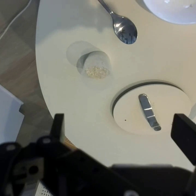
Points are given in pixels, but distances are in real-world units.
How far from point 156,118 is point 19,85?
1206 millimetres

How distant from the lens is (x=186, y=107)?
1.803 ft

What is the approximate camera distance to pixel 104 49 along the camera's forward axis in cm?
44.8

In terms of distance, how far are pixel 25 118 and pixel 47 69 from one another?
1.427 m

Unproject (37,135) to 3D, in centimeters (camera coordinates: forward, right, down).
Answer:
(196.1, -61.3, 38.0)

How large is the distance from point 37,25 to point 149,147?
540 mm

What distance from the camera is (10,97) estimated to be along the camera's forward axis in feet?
5.054

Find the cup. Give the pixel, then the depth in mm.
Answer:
(97,65), 444 mm

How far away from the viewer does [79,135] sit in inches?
26.67

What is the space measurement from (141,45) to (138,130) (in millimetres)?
277

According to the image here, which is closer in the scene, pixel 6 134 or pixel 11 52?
pixel 11 52

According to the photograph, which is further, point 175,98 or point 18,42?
point 18,42

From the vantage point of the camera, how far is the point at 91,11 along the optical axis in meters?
0.390

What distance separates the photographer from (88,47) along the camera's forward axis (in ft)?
1.453

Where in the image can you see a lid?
(166,106)

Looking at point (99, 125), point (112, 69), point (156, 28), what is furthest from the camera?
point (99, 125)

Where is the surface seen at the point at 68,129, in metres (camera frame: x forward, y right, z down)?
(0.656, -0.097, 0.104)

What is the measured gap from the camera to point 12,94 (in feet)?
5.114

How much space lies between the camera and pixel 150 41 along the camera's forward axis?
1.420 feet
